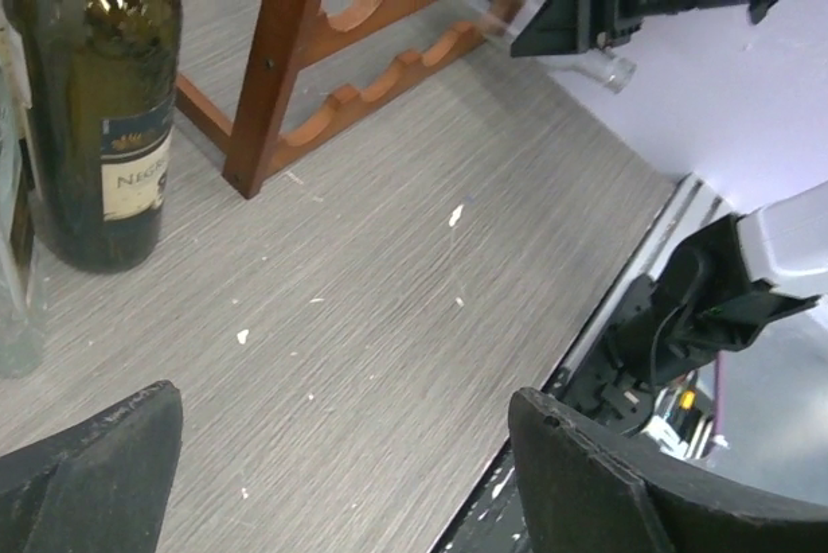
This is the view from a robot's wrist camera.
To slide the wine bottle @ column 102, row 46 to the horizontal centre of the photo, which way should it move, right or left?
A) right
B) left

A

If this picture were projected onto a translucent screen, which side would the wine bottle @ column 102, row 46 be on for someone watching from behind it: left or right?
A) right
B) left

A

